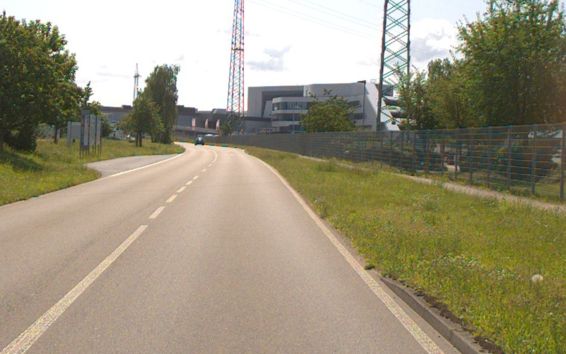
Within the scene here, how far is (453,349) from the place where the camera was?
23.7 feet

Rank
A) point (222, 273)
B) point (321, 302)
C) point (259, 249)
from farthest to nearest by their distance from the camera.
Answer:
1. point (259, 249)
2. point (222, 273)
3. point (321, 302)

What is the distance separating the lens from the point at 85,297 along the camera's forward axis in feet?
29.3

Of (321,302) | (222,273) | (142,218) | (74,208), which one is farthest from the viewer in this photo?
(74,208)

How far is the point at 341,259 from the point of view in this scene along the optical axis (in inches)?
489

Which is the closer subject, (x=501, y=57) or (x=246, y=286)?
(x=246, y=286)

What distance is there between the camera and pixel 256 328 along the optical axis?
7.79m

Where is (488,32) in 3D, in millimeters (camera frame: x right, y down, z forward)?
(8330, -5627, 38624)

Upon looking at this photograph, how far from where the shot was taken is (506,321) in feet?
23.9

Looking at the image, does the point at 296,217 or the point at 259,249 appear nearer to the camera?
the point at 259,249

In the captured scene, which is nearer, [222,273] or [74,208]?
[222,273]

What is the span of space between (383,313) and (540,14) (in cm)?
3214

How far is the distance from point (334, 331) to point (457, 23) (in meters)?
34.1

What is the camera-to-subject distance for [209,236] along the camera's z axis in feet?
48.9

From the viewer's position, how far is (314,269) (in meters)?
11.3

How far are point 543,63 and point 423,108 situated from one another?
12.7m

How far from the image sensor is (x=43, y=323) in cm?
776

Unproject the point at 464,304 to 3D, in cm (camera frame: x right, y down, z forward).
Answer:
(154, 103, 814)

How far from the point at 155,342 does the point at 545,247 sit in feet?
26.1

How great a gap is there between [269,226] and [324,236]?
5.57 feet

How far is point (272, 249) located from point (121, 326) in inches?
233

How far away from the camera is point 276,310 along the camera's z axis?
8631 mm

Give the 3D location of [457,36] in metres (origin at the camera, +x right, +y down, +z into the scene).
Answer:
(7.39, -5.71, 40.24)
